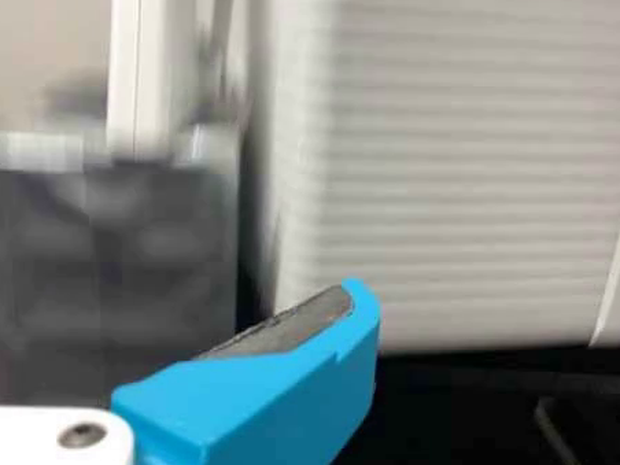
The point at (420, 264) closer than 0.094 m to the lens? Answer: no
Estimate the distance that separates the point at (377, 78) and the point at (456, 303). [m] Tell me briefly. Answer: ~0.098 m
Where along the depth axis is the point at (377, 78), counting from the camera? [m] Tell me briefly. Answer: About 0.199 m from the camera.
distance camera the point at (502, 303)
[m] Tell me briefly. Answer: Close to 0.247 m.
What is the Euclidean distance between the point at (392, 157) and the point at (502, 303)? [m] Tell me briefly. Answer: Roughly 0.081 m in a straight line.
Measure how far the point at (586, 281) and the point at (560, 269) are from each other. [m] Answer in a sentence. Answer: That's roughly 0.012 m.
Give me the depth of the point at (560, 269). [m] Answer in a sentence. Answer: The depth is 0.246 m.
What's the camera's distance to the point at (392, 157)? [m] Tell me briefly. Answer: Approximately 0.213 m.
